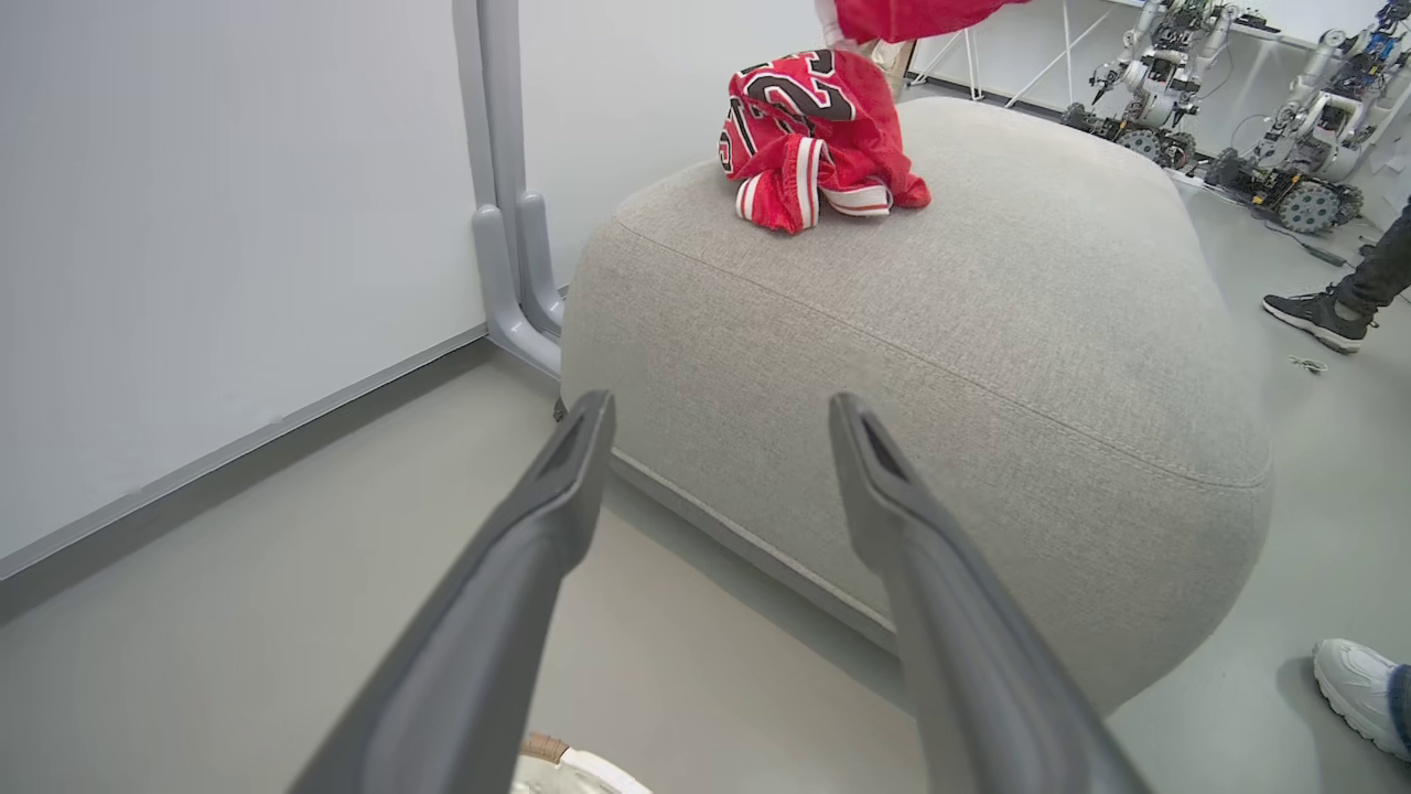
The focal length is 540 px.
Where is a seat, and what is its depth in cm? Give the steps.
Pixel: (937, 331)
Edge pixels: (578, 264), (1272, 478)
Size in pixels = √((1272 − 578)² + (478 − 264)²) = 726 px
Actual size ≈ 52.0 cm
Depth = focal length × actual size / size in pixels = 540 × 52.0 / 726 = 38.7 cm
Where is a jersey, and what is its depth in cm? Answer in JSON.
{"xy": [815, 131], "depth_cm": 41.3}
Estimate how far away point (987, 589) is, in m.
0.065
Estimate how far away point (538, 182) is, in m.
0.705
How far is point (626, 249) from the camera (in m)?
0.451
